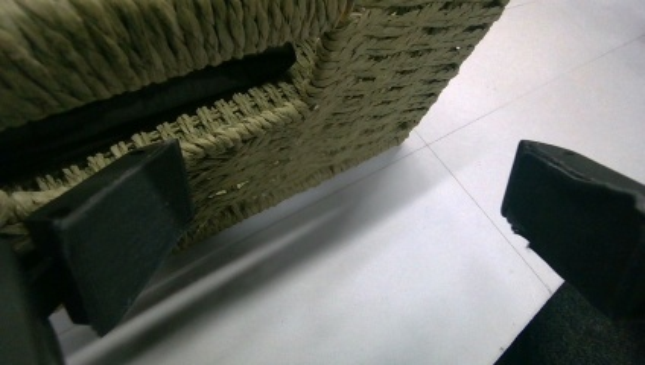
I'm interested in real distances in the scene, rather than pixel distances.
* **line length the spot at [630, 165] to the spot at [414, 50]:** 25.2 cm
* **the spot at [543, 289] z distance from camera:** 17.8 cm
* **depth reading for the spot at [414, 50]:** 12.1 cm
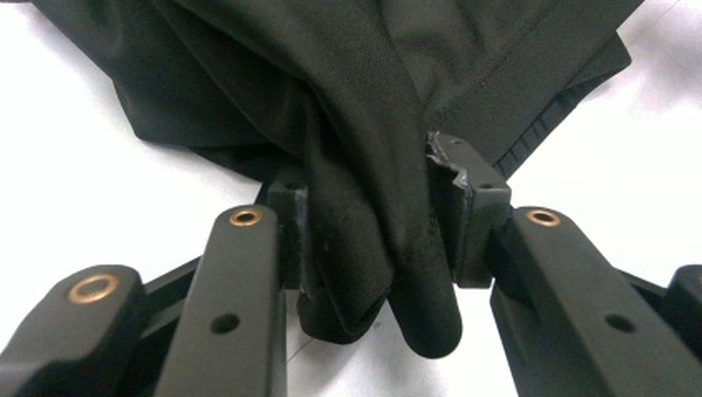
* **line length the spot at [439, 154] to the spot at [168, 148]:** 7.7 cm
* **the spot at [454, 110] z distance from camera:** 9.8 cm
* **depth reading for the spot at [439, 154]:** 8.0 cm
